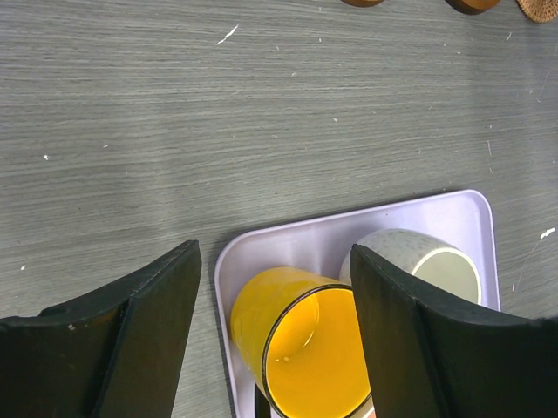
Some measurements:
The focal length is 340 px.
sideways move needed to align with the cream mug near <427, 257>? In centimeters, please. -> 10.4 cm to the right
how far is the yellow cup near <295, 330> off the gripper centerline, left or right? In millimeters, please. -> 15 mm to the right
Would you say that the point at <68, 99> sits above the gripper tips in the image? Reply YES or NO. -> YES
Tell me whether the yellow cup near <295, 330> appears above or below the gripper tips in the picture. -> below
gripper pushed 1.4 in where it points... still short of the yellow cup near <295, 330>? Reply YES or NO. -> NO
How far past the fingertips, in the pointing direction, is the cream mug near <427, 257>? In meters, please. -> 0.042 m
